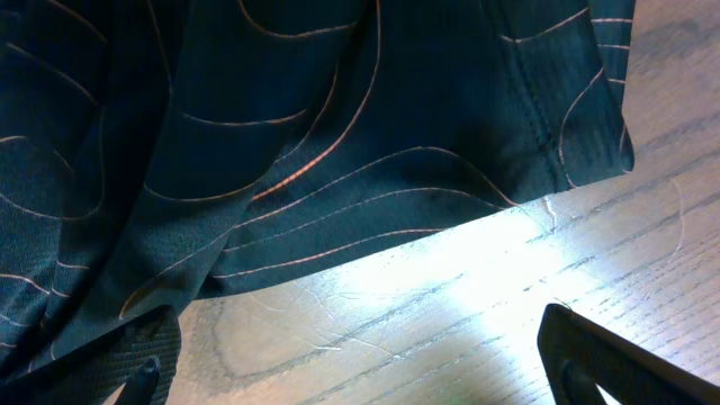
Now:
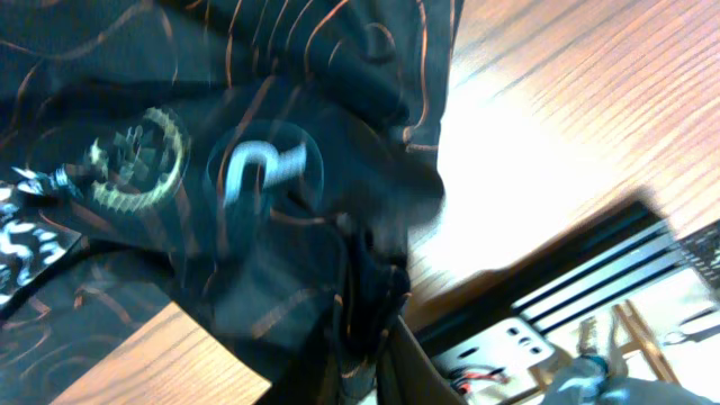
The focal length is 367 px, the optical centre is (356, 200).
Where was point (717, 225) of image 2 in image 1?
out of view
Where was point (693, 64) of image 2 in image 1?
out of view
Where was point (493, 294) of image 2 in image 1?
out of view
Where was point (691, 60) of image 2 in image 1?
out of view
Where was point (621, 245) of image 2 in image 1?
out of view
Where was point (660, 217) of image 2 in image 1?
out of view
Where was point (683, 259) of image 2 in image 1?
out of view
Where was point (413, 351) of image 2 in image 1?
on the gripper
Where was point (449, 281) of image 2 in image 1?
out of view
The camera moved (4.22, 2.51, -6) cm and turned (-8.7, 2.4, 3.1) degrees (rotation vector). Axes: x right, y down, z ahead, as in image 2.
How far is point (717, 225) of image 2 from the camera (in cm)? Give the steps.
Match in image 1: out of view, so can't triangulate
Depth: about 24.5 cm
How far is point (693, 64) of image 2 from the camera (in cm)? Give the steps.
Match in image 1: out of view, so can't triangulate
Depth: about 17.7 cm
